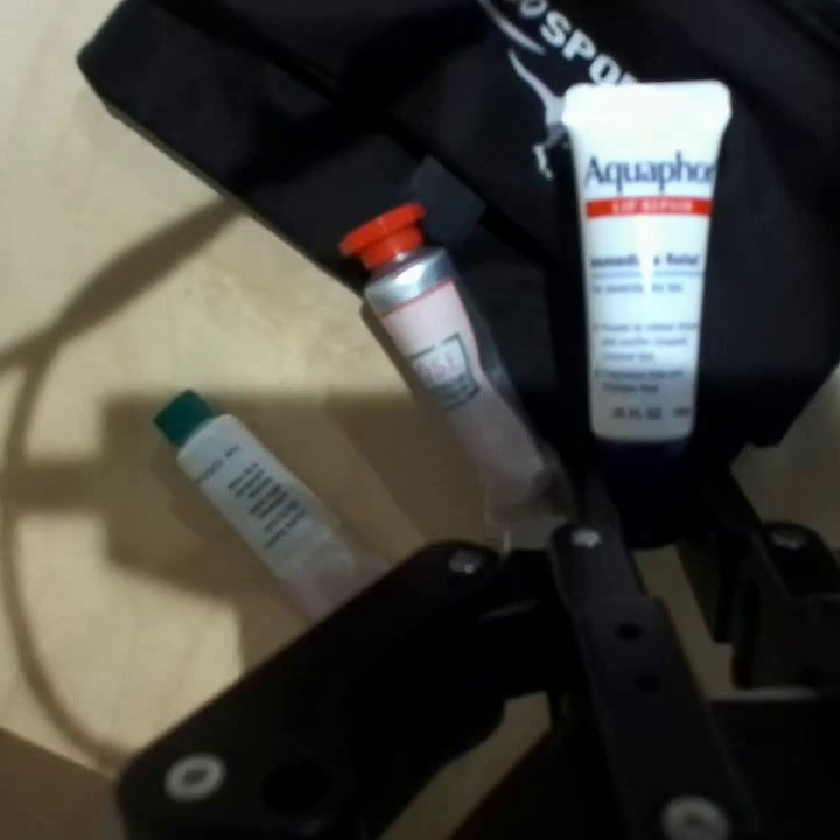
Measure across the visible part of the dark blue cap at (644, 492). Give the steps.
Physical size ≈ 2.1 cm
Opposite edges: (644, 444), (645, 548)
Size in pixels = √((645 - 644)² + (548 - 444)²) = 104 px
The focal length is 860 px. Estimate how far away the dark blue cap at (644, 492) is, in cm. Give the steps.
Depth = focal length · physical size / size in pixels = 860 · 2.1 / 104 = 17.4 cm
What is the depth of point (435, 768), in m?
0.114
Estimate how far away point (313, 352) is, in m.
0.199
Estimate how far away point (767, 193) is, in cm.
16.2
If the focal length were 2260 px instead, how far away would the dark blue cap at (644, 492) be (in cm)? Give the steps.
Depth = focal length · physical size / size in pixels = 2260 · 2.1 / 104 = 45.6 cm
